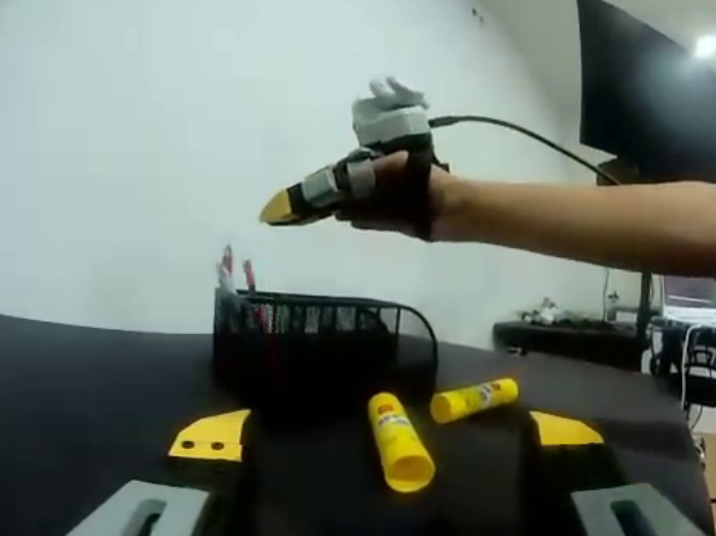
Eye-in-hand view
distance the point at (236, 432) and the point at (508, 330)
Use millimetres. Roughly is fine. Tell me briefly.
About 1394 mm.

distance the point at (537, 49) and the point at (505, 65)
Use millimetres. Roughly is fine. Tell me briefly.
About 534 mm.

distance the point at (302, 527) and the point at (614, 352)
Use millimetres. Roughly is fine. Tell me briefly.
About 1258 mm.

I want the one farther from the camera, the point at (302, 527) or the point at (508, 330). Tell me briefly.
the point at (508, 330)

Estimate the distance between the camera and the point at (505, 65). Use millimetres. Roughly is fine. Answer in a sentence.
That's 1419 mm.

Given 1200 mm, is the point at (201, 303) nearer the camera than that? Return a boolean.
True

